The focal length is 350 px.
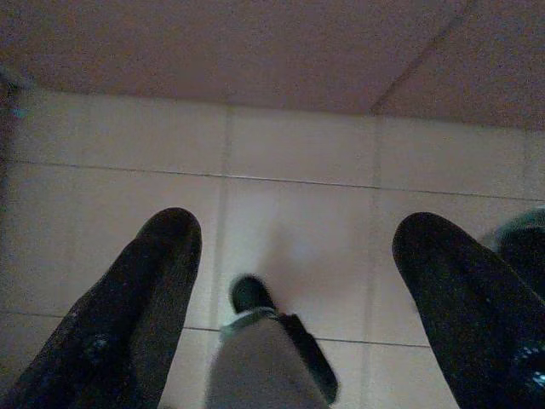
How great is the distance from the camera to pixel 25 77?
59.8 centimetres

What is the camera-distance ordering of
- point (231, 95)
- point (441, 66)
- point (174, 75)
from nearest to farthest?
point (441, 66) < point (174, 75) < point (231, 95)

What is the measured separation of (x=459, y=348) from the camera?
0.233 feet

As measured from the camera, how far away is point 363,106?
1.968 ft

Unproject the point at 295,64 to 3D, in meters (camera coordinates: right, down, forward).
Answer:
(0.027, -0.190, 0.478)

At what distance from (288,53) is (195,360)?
53.6 centimetres

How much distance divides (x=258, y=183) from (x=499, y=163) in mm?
442

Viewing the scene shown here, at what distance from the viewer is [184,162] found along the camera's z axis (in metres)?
0.63

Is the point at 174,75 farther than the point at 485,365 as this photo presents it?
Yes

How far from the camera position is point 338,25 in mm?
385

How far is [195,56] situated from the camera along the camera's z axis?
478 mm

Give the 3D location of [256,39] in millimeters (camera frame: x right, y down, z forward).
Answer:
(-24, -201, 427)

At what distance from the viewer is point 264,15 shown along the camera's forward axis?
0.38 m

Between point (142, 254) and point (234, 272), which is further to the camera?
point (234, 272)

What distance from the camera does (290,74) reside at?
508mm

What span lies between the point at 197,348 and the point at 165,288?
2.013 feet

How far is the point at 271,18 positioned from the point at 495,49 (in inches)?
10.49

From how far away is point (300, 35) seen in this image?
1.346 ft

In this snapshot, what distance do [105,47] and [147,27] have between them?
0.302 ft

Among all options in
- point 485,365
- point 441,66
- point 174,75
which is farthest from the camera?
point 174,75

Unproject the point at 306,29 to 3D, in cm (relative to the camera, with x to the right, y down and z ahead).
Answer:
(3.4, -19.9, 39.8)

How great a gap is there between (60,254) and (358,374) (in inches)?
23.13

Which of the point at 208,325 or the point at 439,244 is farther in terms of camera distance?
the point at 208,325
